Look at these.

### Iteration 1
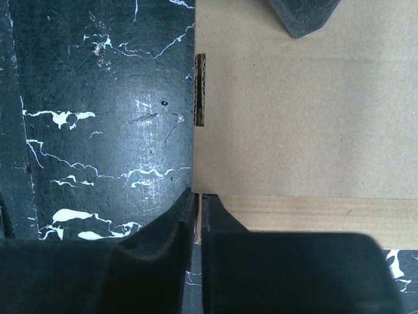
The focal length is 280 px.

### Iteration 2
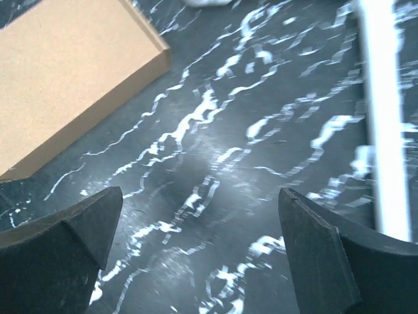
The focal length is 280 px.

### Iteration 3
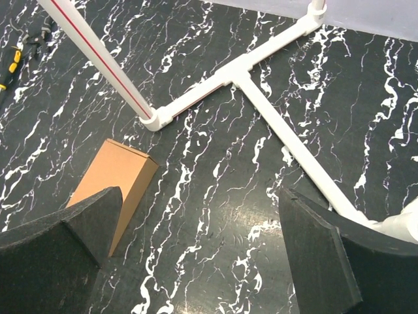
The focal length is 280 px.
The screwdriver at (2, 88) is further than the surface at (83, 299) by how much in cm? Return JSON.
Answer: {"answer_cm": 54.2}
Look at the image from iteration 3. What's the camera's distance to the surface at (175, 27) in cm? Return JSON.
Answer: {"answer_cm": 63.2}
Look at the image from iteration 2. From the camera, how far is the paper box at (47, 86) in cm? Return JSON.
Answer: {"answer_cm": 23.3}
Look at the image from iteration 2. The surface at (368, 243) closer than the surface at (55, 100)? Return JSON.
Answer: {"answer": true}
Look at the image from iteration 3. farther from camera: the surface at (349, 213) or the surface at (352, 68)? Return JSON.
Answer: {"answer": "surface at (352, 68)"}
